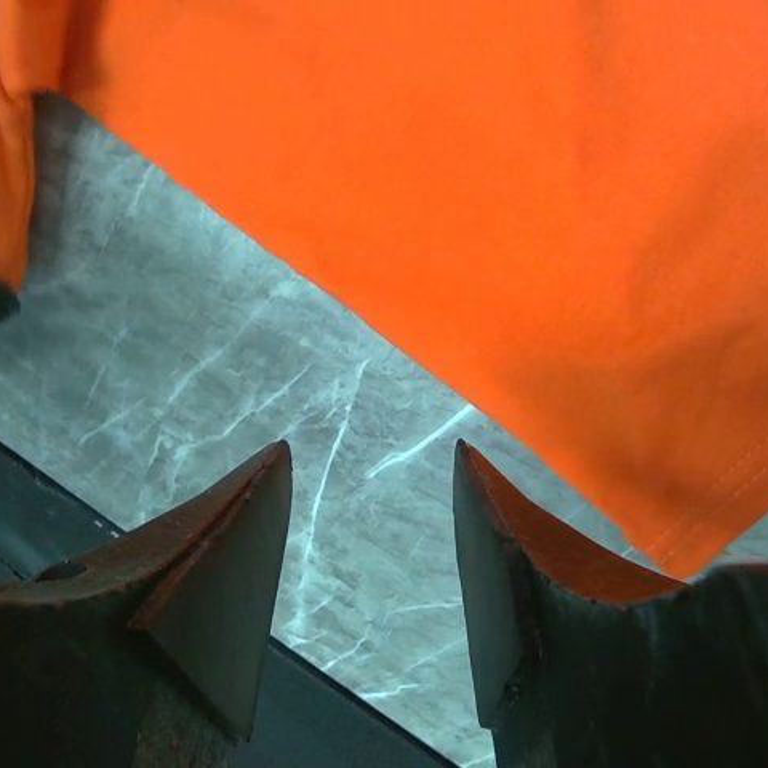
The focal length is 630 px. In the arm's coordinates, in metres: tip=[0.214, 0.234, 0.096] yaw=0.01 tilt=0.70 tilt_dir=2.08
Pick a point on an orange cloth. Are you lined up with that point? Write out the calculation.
Orange cloth: at (612, 212)
Going straight down, the gripper lands at: (468, 373)
Gap right in the picture ≈ 0.044 m
Gap up in the picture ≈ 0.057 m
Picture right, in the arm's axes = (cos(yaw), sin(yaw)) = (cos(0.01), sin(0.01)) = (1.000, 0.010)
Picture up, in the arm's axes = (-sin(yaw), cos(yaw)) = (-0.010, 1.000)
Move = gap right × picture right + gap up × picture up = 0.044 × (1.000, 0.010) + 0.057 × (-0.010, 1.000) = (0.043, 0.057) m
Goal = tip + move = (0.214, 0.234) + (0.043, 0.057) = (0.257, 0.291) m
Distance to move = √(0.043² + 0.057²) = 0.071 m
Lined up (within 0.02 m)? 0.071 ≥ 0.02, so no
